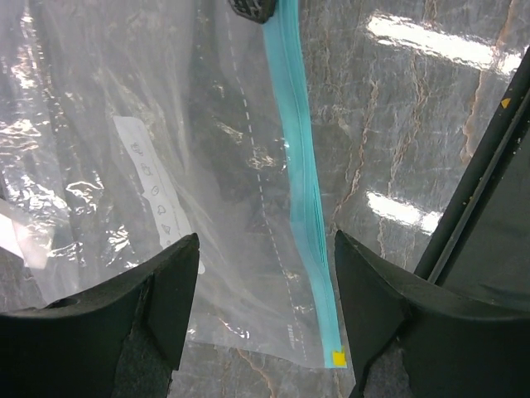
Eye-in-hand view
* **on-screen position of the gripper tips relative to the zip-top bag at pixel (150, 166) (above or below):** below
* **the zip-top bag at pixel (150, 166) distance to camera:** 25.1 centimeters
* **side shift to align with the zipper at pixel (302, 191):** right by 2.5 centimeters
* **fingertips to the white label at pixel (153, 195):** 14.2 centimeters
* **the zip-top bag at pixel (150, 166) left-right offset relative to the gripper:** left by 9.1 centimeters
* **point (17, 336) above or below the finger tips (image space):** below
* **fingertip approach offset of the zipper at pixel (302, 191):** 7.2 centimeters
